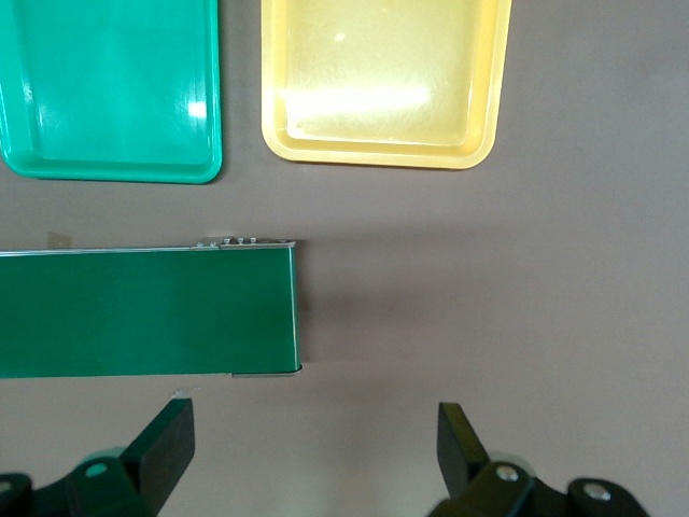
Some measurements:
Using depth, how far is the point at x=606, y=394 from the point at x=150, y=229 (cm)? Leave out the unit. 65.6
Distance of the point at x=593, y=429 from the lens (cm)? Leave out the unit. 59.4
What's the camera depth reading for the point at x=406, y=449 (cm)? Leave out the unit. 59.9
